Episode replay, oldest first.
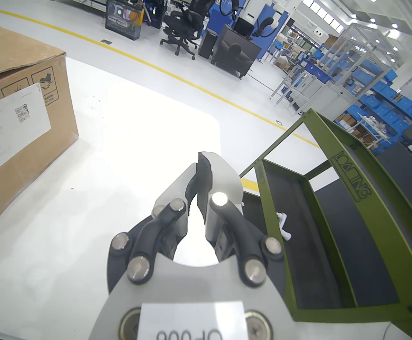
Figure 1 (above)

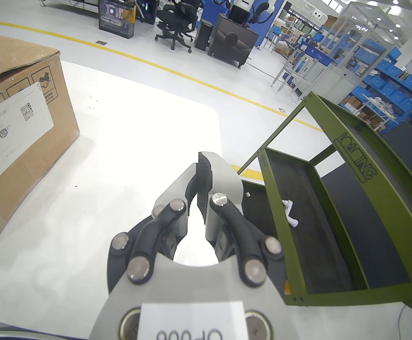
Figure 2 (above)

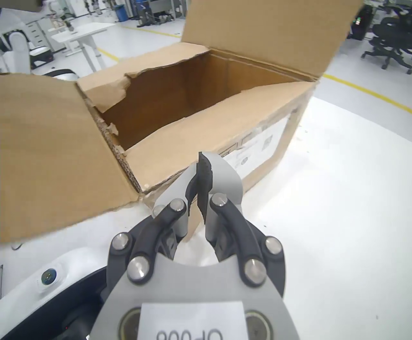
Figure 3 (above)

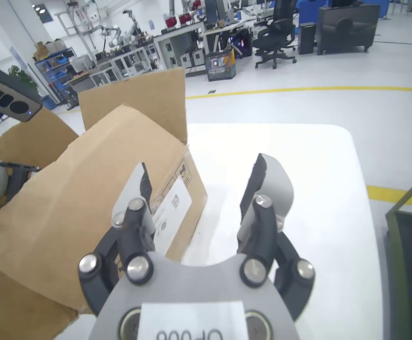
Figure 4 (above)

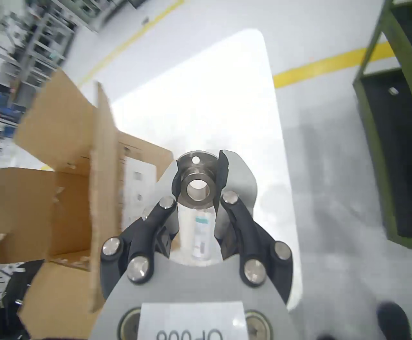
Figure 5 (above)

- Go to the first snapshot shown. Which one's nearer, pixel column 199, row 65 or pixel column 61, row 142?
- pixel column 61, row 142
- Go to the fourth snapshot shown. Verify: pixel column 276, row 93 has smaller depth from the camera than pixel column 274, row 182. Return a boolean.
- false
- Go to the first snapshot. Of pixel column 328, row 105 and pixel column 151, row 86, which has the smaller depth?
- pixel column 151, row 86
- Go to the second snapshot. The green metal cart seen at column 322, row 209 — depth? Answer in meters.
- ~0.74 meters
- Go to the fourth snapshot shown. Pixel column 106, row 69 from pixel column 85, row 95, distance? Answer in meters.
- ~5.12 meters
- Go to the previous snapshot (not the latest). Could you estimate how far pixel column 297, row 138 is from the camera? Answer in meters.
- ~0.42 meters
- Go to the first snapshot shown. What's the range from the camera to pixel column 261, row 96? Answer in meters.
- ~2.97 meters
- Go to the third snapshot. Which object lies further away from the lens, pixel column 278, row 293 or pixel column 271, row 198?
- pixel column 271, row 198
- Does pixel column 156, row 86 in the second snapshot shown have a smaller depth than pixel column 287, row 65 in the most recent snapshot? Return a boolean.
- false
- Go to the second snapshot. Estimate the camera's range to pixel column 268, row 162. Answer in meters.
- ~0.74 meters
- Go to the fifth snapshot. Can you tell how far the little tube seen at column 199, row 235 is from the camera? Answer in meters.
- ~0.33 meters
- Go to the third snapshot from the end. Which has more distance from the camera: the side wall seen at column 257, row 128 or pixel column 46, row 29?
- pixel column 46, row 29
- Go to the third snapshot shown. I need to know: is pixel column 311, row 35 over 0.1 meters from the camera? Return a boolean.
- true
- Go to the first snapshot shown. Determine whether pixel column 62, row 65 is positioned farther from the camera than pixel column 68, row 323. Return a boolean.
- true
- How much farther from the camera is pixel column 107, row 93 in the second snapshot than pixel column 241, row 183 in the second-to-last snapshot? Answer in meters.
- 0.06 meters
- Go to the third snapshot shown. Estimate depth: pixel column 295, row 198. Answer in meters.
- ~0.26 meters
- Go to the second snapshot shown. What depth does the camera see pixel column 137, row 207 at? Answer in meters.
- ~0.28 meters
